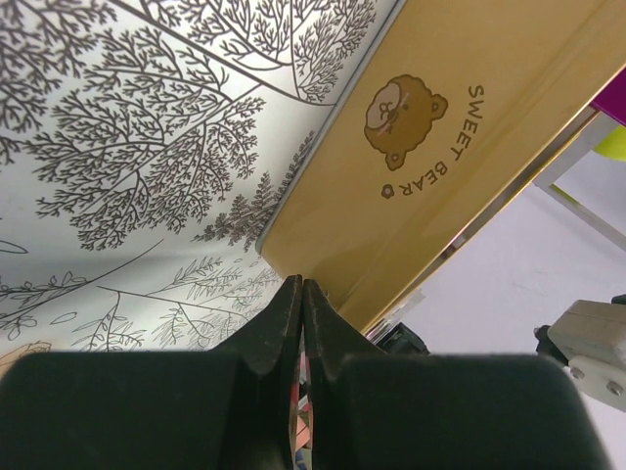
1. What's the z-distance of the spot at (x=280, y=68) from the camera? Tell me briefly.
It's roughly 10 cm from the lens.
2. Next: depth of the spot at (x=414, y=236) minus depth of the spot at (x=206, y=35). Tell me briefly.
The spot at (x=414, y=236) is farther by 4 cm.
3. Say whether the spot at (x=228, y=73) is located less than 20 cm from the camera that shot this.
yes
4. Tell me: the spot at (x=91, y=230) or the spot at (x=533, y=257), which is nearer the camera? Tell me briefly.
Looks like the spot at (x=91, y=230).
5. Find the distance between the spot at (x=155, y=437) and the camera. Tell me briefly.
That's 3 cm.
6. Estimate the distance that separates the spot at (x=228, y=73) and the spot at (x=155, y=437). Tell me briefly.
Somewhere around 8 cm.
